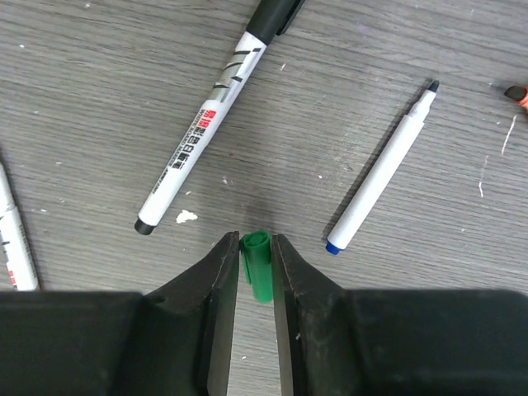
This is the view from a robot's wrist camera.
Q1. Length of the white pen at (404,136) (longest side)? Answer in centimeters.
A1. It's about 8.7 cm long.

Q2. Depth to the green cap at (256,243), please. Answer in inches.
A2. The depth is 5.5 in.

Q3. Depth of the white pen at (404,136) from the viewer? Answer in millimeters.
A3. Estimated at 137 mm.

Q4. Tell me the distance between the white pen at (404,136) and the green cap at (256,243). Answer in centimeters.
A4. Around 7.8 cm, point to point.

